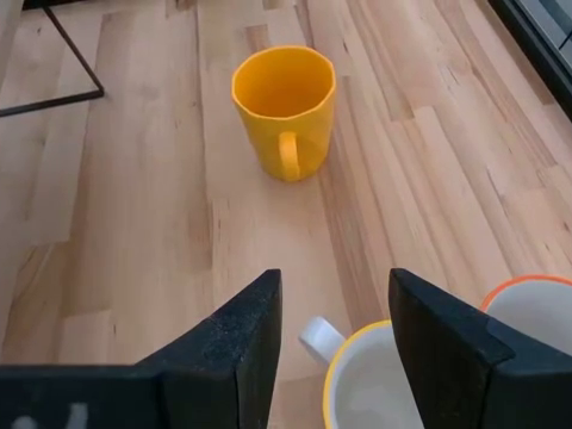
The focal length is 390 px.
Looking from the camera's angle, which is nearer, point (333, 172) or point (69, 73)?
point (333, 172)

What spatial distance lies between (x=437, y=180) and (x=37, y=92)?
1.644 ft

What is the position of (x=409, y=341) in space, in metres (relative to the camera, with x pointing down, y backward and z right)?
(0.030, -0.089, 0.029)

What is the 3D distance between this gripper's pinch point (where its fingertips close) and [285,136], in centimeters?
22.7

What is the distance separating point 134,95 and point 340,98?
0.253 metres

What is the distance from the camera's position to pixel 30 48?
555mm

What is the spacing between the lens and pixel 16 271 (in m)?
0.378

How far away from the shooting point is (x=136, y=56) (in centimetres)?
52.2

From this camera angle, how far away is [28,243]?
391 millimetres

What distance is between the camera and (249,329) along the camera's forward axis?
0.070m

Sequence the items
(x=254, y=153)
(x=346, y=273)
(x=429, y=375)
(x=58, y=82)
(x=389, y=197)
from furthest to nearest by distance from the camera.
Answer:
(x=58, y=82) > (x=254, y=153) > (x=389, y=197) > (x=346, y=273) > (x=429, y=375)

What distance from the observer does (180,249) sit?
0.370 meters

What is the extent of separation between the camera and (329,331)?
0.224 meters

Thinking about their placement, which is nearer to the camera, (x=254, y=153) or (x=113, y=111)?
(x=254, y=153)

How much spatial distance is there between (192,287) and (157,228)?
0.247ft

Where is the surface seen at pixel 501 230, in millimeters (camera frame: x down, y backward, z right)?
(15, -344, 199)

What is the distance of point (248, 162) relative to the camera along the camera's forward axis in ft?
1.356

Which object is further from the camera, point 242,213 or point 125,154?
point 125,154

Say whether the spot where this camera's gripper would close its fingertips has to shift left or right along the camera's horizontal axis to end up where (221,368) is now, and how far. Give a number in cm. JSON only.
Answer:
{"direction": "left", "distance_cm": 2.6}

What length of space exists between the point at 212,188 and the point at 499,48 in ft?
1.284

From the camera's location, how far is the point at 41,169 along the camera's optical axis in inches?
17.28

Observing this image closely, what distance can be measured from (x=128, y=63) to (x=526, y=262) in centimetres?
51.9

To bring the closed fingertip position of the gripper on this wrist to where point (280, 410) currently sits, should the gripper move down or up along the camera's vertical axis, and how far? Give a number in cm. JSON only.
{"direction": "down", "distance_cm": 13.2}

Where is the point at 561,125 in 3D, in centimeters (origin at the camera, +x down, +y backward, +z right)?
(-9.6, -39.5, 29.7)

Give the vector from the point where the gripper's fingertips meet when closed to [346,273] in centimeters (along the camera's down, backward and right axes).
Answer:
(3.4, -23.3, 3.7)

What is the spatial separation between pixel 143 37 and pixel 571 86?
534 millimetres

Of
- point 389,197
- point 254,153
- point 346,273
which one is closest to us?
point 346,273
